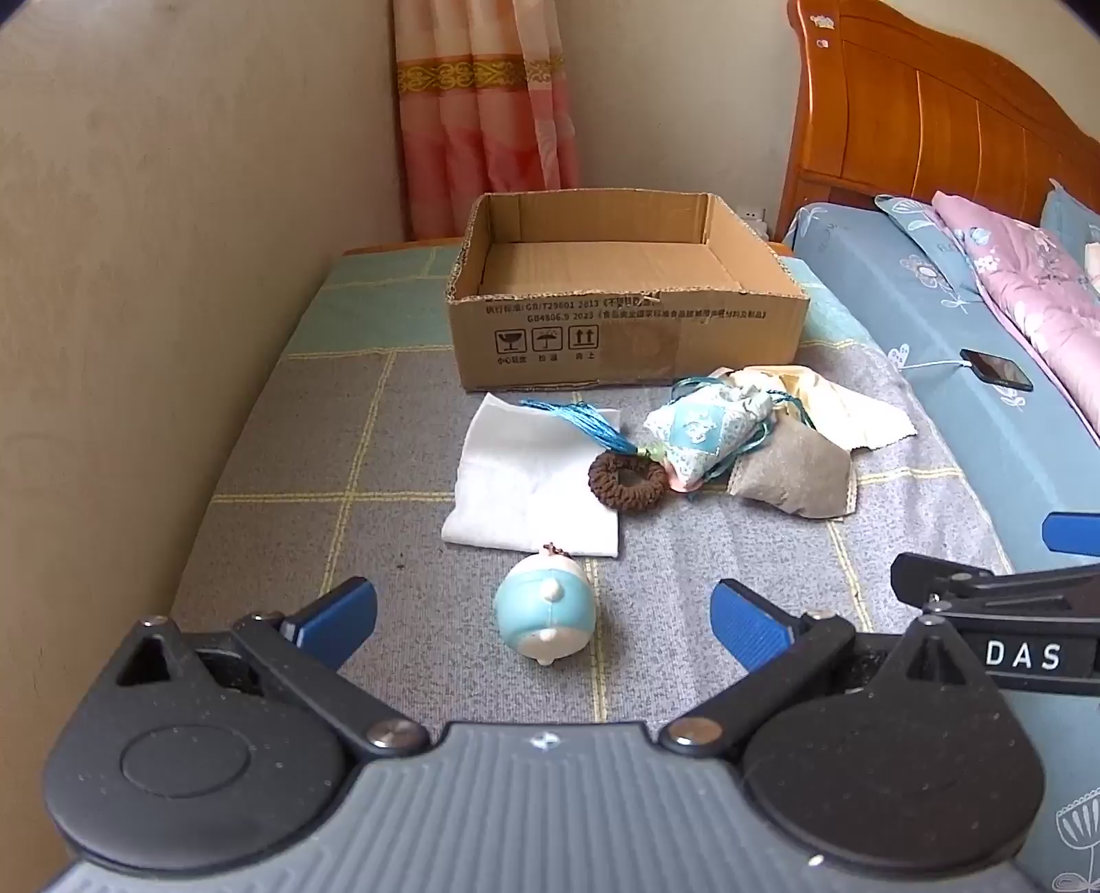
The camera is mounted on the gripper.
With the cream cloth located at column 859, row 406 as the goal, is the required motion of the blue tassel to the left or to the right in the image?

right

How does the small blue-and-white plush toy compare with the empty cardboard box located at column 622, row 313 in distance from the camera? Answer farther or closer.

closer

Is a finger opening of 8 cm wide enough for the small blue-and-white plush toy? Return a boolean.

True

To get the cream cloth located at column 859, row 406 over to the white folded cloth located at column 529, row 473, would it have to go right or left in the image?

left

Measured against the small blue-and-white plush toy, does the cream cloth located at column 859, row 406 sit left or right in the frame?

right

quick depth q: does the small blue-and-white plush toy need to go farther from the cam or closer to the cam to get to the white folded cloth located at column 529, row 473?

farther

